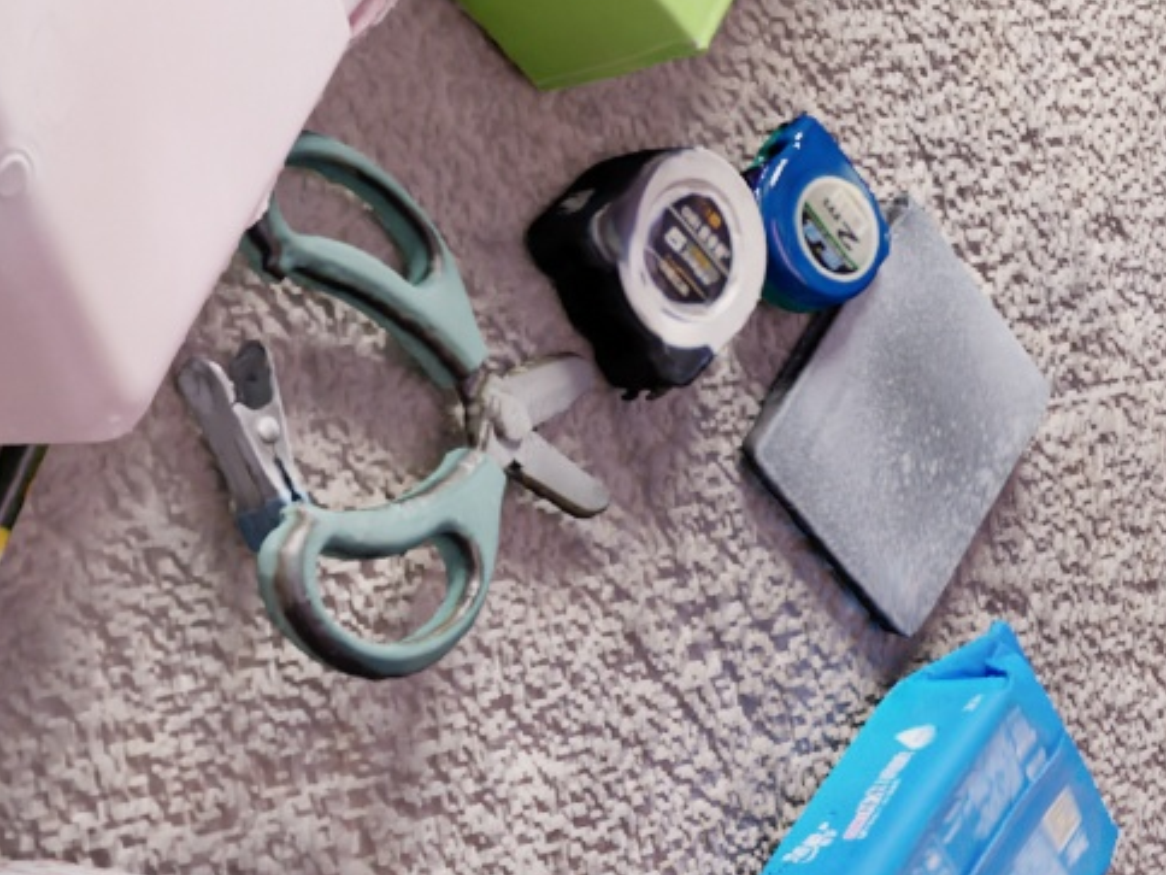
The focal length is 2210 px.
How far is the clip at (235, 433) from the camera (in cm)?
58.6
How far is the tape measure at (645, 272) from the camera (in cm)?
67.1
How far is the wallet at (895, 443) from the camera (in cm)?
74.6
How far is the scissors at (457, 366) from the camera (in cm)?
60.8
